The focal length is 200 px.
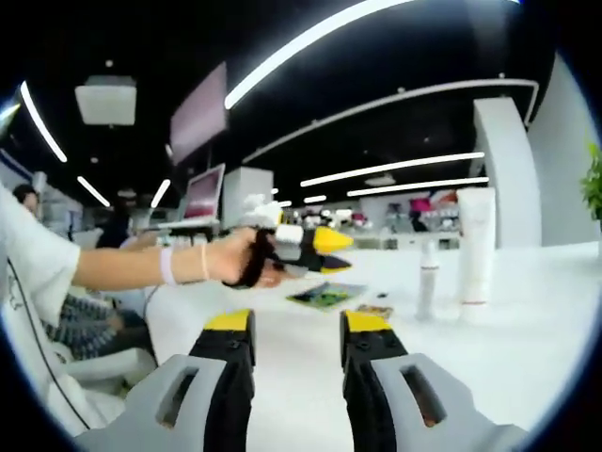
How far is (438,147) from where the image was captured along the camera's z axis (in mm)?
3314

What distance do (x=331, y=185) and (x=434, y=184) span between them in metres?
2.864

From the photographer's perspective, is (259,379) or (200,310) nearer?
(259,379)

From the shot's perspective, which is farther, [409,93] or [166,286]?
[409,93]

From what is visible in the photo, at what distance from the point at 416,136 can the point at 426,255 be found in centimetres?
398.1

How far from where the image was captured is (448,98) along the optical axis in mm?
1856

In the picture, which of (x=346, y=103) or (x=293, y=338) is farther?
(x=346, y=103)

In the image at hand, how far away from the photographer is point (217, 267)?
0.244 meters

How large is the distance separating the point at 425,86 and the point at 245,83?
2284 millimetres

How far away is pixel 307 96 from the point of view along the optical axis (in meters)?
2.499

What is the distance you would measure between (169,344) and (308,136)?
400.3 cm

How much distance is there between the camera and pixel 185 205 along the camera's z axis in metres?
0.946

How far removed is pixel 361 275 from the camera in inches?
22.39

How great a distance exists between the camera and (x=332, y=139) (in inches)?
148.30

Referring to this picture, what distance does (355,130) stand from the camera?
3.322 meters

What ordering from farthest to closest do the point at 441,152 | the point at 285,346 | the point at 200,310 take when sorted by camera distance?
the point at 441,152, the point at 200,310, the point at 285,346

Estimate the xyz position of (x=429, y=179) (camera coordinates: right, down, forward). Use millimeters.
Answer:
(3391, -1204, 4311)

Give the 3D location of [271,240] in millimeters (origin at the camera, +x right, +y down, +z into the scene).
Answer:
(-36, 19, 255)

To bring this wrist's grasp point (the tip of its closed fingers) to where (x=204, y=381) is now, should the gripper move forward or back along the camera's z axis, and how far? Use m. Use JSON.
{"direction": "back", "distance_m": 0.085}

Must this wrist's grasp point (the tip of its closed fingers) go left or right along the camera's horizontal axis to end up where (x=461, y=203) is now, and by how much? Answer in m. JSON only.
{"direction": "right", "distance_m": 0.208}

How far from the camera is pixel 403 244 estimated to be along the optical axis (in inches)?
86.66

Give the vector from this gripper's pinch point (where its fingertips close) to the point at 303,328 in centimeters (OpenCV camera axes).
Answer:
(-0.5, 9.5, 13.9)

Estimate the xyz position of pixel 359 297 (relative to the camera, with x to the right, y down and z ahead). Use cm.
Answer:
(12.5, 14.8, 38.2)

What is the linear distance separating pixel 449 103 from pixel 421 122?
74.4 cm

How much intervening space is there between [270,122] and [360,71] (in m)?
1.856

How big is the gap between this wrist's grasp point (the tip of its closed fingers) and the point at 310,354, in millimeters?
116

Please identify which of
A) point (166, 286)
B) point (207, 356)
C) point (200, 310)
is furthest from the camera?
point (166, 286)
